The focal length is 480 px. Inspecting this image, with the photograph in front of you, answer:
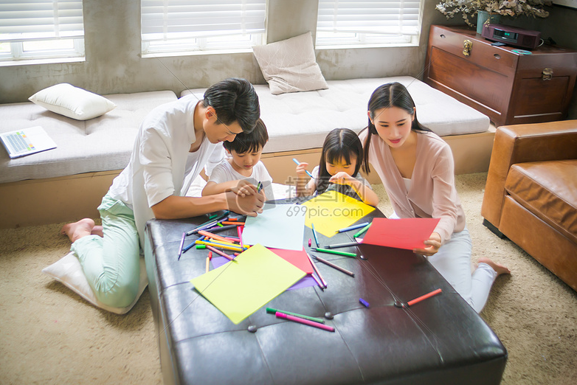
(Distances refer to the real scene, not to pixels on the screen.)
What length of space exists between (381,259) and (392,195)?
2.02ft

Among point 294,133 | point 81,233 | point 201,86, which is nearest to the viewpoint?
point 81,233

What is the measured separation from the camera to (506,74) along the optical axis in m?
2.85

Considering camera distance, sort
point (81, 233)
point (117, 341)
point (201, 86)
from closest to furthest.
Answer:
point (117, 341) < point (81, 233) < point (201, 86)

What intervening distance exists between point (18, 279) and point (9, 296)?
0.38ft

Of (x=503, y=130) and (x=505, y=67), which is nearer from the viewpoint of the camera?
(x=503, y=130)

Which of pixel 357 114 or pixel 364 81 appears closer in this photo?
pixel 357 114

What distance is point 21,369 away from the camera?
5.29ft

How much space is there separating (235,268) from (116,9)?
2292 millimetres

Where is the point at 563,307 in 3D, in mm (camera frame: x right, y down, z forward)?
(1144, 480, 1961)

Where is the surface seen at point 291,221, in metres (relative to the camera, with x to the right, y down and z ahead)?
(0.01, 0.10, 1.56)

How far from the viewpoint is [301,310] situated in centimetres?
118

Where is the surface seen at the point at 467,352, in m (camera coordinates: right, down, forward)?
(0.42, 0.37, 1.10)

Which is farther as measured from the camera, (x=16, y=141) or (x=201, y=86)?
(x=201, y=86)

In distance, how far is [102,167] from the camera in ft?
7.86

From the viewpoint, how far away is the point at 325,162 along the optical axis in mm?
1874

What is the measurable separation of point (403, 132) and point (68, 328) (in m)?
1.43

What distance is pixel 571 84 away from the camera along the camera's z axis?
9.63 feet

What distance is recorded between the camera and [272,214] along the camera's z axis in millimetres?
1597

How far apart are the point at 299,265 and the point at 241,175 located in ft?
2.35

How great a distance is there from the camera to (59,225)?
2.44 metres

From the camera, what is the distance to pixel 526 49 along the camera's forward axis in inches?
112

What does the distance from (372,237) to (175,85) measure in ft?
7.44
